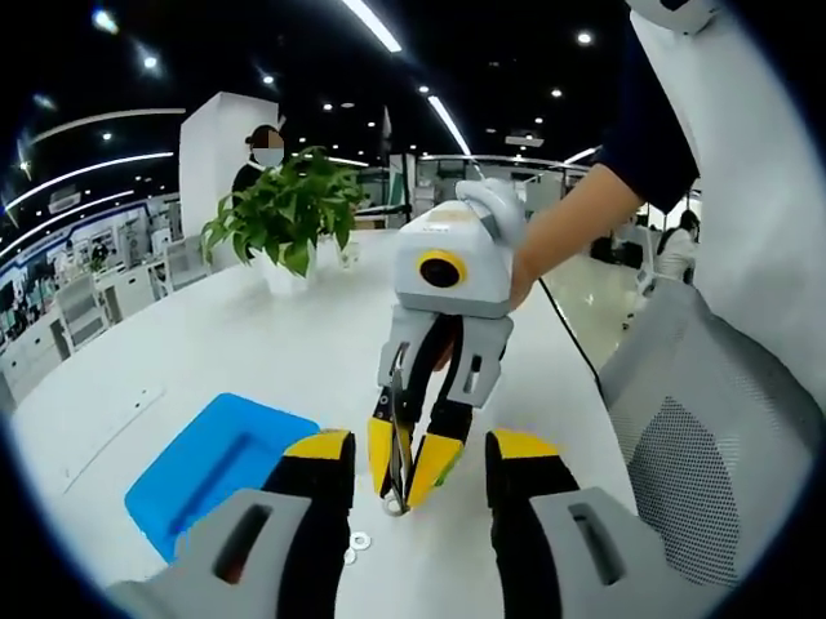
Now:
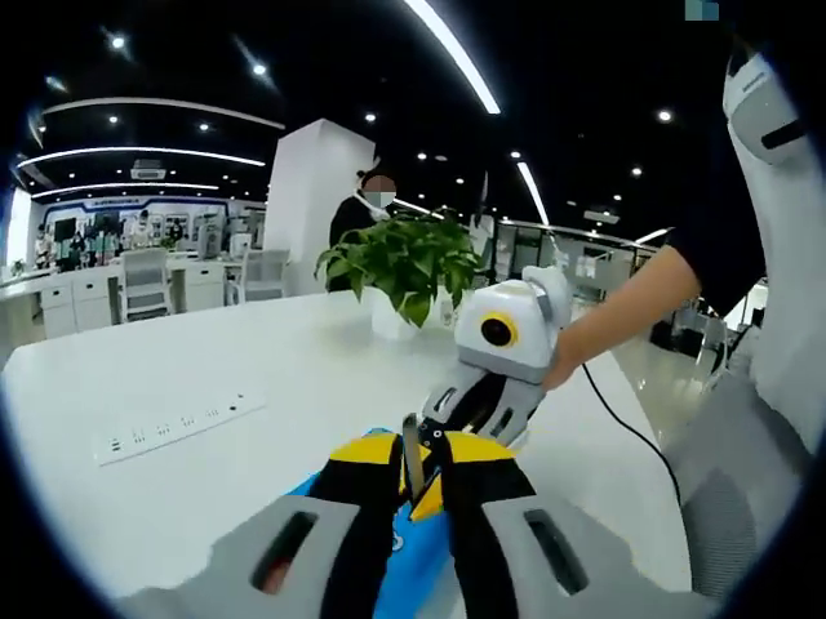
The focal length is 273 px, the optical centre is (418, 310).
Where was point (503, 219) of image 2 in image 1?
[424, 155]
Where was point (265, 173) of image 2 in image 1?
[174, 162]
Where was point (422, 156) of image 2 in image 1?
[328, 107]
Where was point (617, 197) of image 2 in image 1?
[539, 120]
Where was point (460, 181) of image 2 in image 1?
[371, 124]
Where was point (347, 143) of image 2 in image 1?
[249, 110]
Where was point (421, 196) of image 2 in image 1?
[335, 147]
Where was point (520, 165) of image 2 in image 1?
[431, 99]
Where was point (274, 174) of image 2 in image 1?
[181, 161]
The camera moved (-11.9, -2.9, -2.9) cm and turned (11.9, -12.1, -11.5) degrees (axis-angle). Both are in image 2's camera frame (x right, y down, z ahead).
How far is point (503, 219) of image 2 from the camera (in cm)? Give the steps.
In image 1: (424, 155)
Lens distortion: too large to triangulate
Estimated depth ≈ 539.7 cm
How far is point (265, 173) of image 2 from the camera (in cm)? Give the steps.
In image 1: (174, 162)
Lens distortion: too large to triangulate
Estimated depth ≈ 425.0 cm
